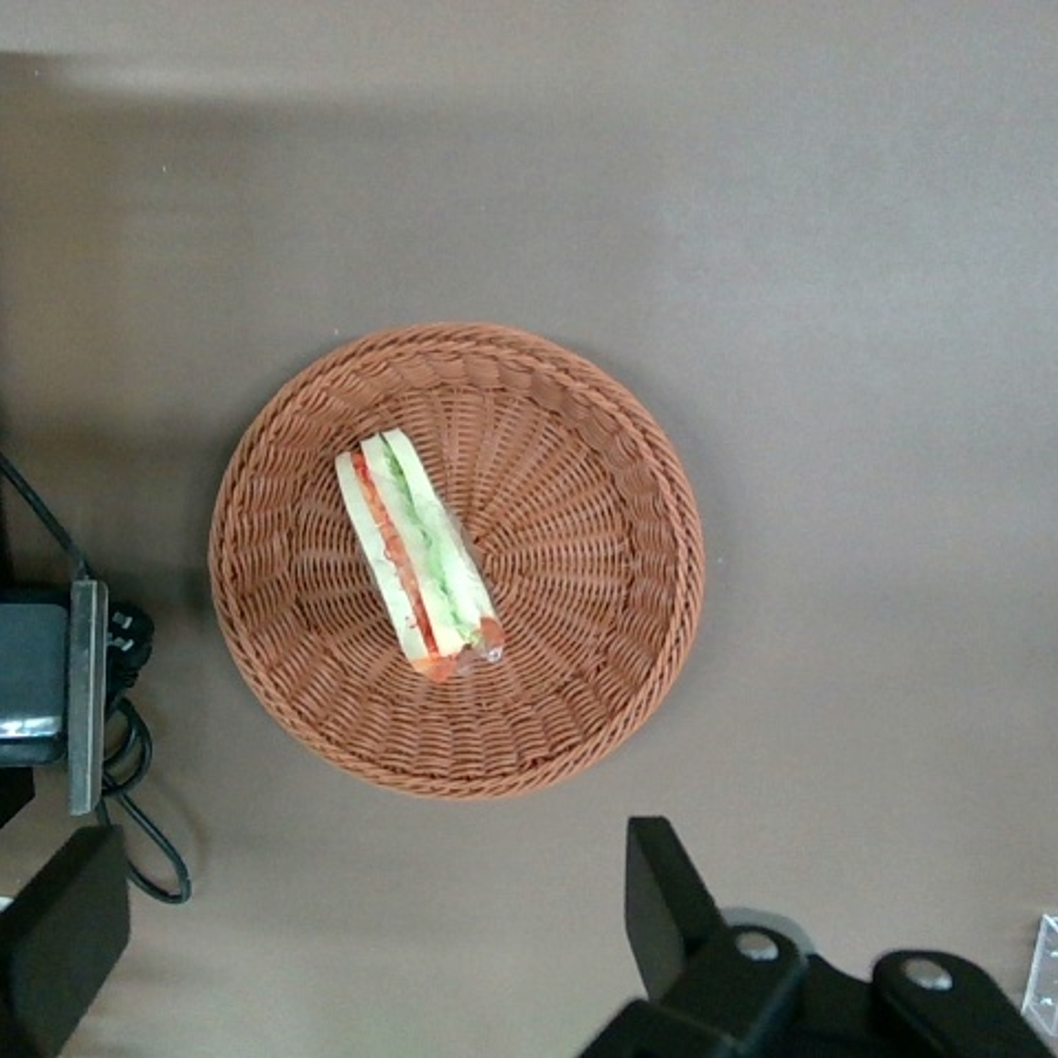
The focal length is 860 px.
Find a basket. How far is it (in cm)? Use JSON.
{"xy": [591, 497], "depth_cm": 53.0}
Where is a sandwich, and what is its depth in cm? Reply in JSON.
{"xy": [417, 554], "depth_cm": 46.2}
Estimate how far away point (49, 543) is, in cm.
56.8
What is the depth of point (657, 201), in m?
0.501
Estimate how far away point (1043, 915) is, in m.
0.611
